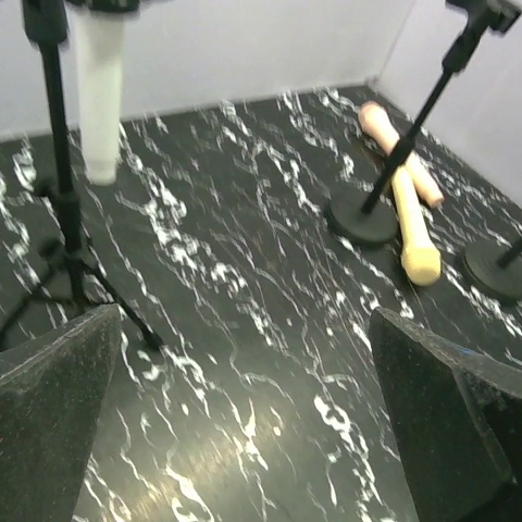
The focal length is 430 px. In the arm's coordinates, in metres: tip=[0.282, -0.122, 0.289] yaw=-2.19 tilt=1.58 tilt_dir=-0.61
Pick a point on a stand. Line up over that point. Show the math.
Stand: pixel (70, 256)
Where the gripper would land: (169, 495)
Error right in the picture: about -0.114 m
Error up in the picture: about 0.157 m
Picture right, in the arm's axes = (cos(yaw), sin(yaw)) = (cos(-2.19), sin(-2.19)) = (-0.580, -0.814)
Picture up, in the arm's axes = (-sin(yaw), cos(yaw)) = (0.814, -0.580)
Move = error right * picture right + error up * picture up = -0.114 * (-0.580, -0.814) + 0.157 * (0.814, -0.580) = (0.194, 0.002) m
New position = tip + move = (0.282, -0.122) + (0.194, 0.002) = (0.476, -0.120) m
Length of the move = sqrt(0.194^2 + 0.002^2) = 0.194 m
Lined up before moving (within 0.02 m)? 0.194 >= 0.02, so no
